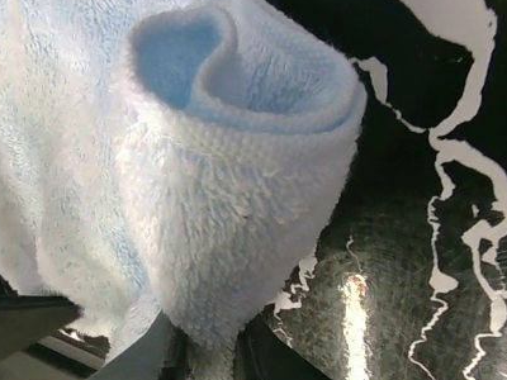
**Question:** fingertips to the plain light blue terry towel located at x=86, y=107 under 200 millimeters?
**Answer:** Yes

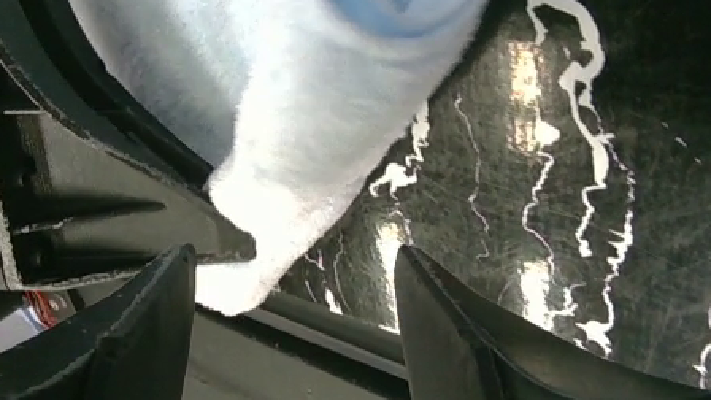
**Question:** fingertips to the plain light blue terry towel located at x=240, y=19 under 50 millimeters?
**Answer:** No

